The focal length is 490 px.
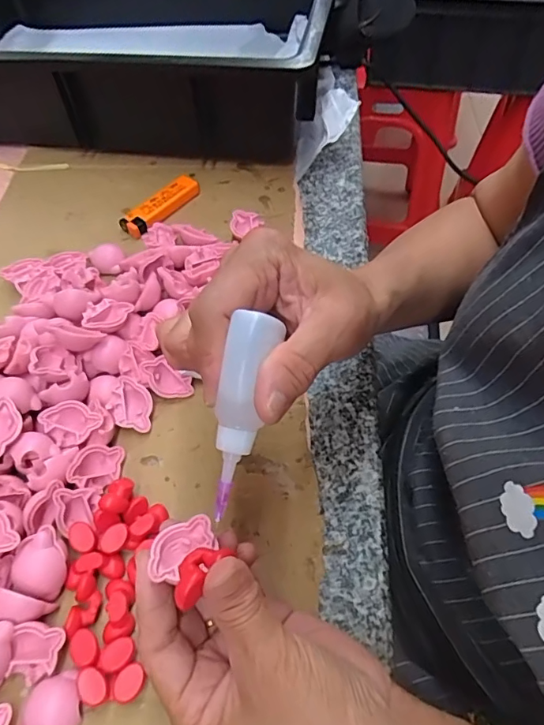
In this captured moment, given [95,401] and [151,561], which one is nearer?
[151,561]

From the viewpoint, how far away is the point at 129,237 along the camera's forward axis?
1.441 feet

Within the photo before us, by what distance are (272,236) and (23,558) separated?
20.6 centimetres

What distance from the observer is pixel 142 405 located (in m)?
0.326

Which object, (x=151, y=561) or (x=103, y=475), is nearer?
(x=151, y=561)

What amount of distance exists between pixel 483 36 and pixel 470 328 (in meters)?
1.034

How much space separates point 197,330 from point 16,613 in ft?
0.558

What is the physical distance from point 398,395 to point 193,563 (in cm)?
29.9

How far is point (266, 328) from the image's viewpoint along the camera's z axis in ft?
0.686

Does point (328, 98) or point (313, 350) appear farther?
point (328, 98)

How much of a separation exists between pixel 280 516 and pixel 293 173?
13.74 inches

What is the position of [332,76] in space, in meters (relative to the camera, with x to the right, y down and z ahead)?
(0.075, -0.356, 0.632)

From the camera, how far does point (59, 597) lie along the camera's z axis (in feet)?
0.855

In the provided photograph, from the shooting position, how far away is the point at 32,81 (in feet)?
1.456

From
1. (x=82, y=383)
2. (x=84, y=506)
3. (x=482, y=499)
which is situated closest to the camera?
(x=482, y=499)

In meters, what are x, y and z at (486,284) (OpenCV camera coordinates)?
(0.118, -0.042, 0.275)

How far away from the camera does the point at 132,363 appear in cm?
33.7

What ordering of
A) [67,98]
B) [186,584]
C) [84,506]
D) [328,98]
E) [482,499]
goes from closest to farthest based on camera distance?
[186,584] < [482,499] < [84,506] < [67,98] < [328,98]

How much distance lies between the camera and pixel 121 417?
12.68 inches

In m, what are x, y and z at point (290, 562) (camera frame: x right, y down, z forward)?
(0.010, 0.114, 0.277)

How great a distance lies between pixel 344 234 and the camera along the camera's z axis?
17.67 inches

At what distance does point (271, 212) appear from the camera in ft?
1.519

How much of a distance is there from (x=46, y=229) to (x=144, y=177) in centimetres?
11.3
